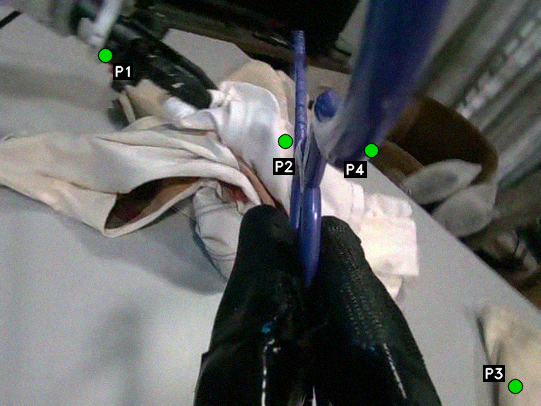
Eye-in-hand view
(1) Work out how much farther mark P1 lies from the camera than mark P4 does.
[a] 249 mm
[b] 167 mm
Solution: a
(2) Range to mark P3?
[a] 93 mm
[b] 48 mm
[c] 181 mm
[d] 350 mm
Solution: d
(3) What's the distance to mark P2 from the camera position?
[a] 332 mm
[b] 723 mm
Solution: a
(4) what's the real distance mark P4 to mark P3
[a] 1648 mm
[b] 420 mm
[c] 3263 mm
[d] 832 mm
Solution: b
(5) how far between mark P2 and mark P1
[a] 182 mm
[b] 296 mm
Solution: a
